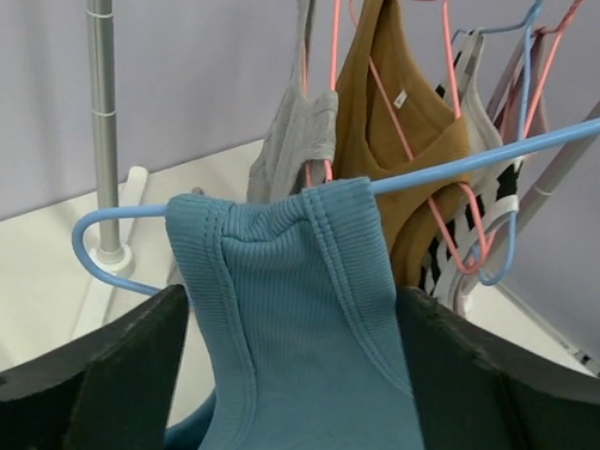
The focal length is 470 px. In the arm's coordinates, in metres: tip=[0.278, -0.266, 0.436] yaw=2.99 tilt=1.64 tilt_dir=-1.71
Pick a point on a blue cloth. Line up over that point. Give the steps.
Blue cloth: pixel (304, 437)
Where the gripper would land: (272, 364)
Offset right in the image ≈ 0.024 m
Offset up in the image ≈ -0.006 m
Image right, in the arm's axes = (cos(yaw), sin(yaw)) = (cos(2.99), sin(2.99)) = (-0.989, 0.151)
Image up, in the arm's axes = (-sin(yaw), cos(yaw)) = (-0.151, -0.989)
Move = offset right · image right + offset up · image up = 0.024 · (-0.989, 0.151) + (-0.006) · (-0.151, -0.989) = (-0.023, 0.010) m
Target = tip + move = (0.278, -0.266) + (-0.023, 0.010) = (0.255, -0.256) m
Distance to move = √((-0.023)² + 0.010²) = 0.025 m
Lined up already (within 0.02 m)? 0.025 ≥ 0.02, so no
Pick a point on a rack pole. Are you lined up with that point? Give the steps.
Rack pole: pixel (104, 158)
Where the gripper would land: (272, 364)
Offset right in the image ≈ -0.165 m
Offset up in the image ≈ 0.319 m
Image right, in the arm's axes = (cos(yaw), sin(yaw)) = (cos(2.99), sin(2.99)) = (-0.989, 0.151)
Image up, in the arm's axes = (-sin(yaw), cos(yaw)) = (-0.151, -0.989)
Move = offset right · image right + offset up · image up = -0.165 · (-0.989, 0.151) + 0.319 · (-0.151, -0.989) = (0.115, -0.340) m
Target = tip + move = (0.278, -0.266) + (0.115, -0.340) = (0.393, -0.606) m
Distance to move = √(0.115² + (-0.340)²) = 0.359 m
Lined up (within 0.02 m)? 0.359 ≥ 0.02, so no
